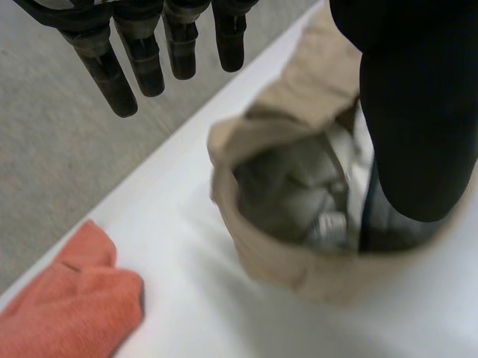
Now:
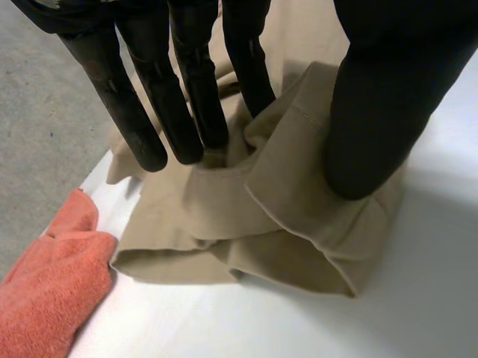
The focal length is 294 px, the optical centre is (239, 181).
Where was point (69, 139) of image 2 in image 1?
[85, 171]
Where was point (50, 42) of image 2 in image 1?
[86, 86]
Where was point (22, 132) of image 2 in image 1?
[44, 161]
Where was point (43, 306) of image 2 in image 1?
[84, 333]
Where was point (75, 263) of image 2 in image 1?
[111, 297]
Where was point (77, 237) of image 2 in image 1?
[104, 272]
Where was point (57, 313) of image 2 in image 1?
[96, 341]
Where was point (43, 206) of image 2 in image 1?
[48, 232]
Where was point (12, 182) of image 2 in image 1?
[24, 206]
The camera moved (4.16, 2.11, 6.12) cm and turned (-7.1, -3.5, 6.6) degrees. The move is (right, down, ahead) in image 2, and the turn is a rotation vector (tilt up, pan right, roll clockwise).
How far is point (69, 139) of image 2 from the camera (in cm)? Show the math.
Same point in image 1: (85, 171)
Lens distortion: small
Without the rotation = (85, 171) rotated by (7.1, 3.5, -6.6) degrees = (104, 152)
Parallax in x = 104 − 69 = 35 px
Pixels from centre = 104 − 239 = -135 px
Depth = (focal length × move right − pixels from centre × move ahead) / parallax = (294 × 4.16 − (-135) × 6.12) / 35 = (1223.04 − (-826.2)) / 35 = 2049.24 / 35 = 58.5 cm
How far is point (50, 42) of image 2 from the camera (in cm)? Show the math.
Same point in image 1: (86, 86)
Lens distortion: small
Without the rotation = (86, 86) rotated by (7.1, 3.5, -6.6) degrees = (90, 66)
Parallax in x = 90 − 50 = 40 px
Pixels from centre = 90 − 239 = -149 px
Depth = (focal length × move right − pixels from centre × move ahead) / parallax = (294 × 4.16 − (-149) × 6.12) / 40 = (1223.04 − (-911.88)) / 40 = 2134.92 / 40 = 53.4 cm
